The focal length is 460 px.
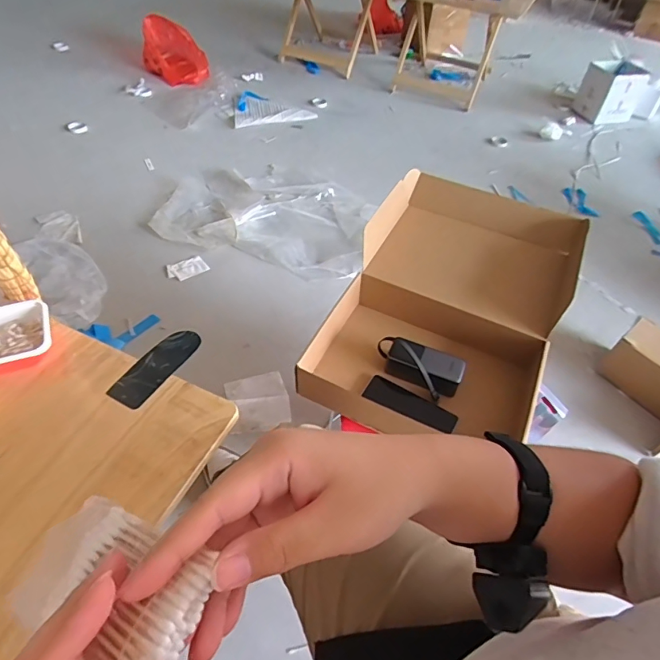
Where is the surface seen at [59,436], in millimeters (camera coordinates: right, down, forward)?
(-380, 150, 648)

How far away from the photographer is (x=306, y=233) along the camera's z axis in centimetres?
181.8

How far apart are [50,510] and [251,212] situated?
1497 mm

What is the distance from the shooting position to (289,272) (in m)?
1.68

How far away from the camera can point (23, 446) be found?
0.64m

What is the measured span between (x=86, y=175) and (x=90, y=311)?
3.501 feet

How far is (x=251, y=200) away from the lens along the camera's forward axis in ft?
6.41

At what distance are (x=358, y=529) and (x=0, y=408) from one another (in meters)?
0.66

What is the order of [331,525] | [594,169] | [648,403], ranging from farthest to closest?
[594,169]
[648,403]
[331,525]

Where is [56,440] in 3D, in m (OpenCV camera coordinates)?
(-0.383, 0.155, 0.644)

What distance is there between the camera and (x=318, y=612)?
20.30 inches

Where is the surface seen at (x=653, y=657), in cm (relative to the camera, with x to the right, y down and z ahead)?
(16.1, 16.3, 22.9)

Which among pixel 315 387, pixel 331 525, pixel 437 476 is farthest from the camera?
pixel 315 387

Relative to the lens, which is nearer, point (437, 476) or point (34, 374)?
point (437, 476)

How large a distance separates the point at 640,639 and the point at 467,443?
0.418 ft

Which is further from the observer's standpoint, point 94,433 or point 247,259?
point 247,259

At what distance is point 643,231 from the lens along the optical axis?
180.0cm

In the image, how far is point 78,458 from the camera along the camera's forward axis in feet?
2.07

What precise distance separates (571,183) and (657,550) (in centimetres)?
192.5

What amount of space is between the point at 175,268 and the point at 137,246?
22.7 centimetres

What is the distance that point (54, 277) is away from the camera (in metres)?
1.61

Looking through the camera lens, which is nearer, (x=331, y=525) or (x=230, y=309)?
(x=331, y=525)

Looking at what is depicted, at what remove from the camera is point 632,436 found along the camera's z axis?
1.47 meters
